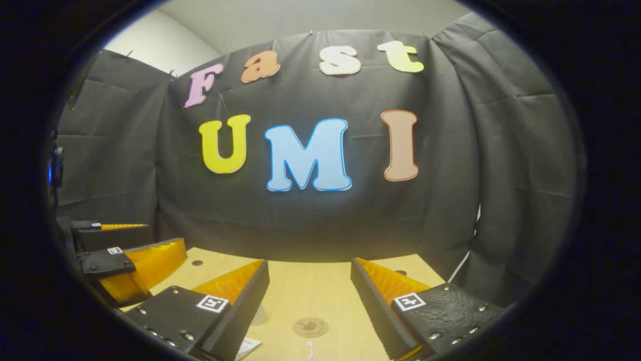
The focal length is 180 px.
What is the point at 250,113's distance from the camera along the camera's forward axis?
0.710 meters

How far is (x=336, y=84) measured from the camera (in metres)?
0.642

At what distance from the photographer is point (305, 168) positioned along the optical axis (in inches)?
27.49

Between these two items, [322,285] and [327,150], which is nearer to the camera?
[322,285]

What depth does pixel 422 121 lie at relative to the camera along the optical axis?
2.017ft

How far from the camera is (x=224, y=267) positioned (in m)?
0.623

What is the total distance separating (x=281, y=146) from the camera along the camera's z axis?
702mm

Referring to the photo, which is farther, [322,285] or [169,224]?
[169,224]

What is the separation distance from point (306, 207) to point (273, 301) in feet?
1.406

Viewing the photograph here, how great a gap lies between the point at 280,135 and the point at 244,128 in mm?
179

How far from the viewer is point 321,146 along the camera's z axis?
0.681m

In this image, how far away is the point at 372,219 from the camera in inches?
27.56

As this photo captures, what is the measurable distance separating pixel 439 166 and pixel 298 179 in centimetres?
57.3

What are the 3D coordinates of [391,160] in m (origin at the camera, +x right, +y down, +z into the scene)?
(0.267, -0.089, 0.651)

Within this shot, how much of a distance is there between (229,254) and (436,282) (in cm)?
96.2

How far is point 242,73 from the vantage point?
696 mm

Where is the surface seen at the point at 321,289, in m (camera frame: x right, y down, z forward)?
(0.009, 0.417, 0.520)

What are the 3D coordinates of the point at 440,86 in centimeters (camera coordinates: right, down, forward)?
(53.2, -47.8, 57.3)

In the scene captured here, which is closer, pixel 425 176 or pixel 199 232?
pixel 425 176

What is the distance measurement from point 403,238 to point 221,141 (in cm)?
95.7

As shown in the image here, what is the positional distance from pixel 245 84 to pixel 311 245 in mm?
895
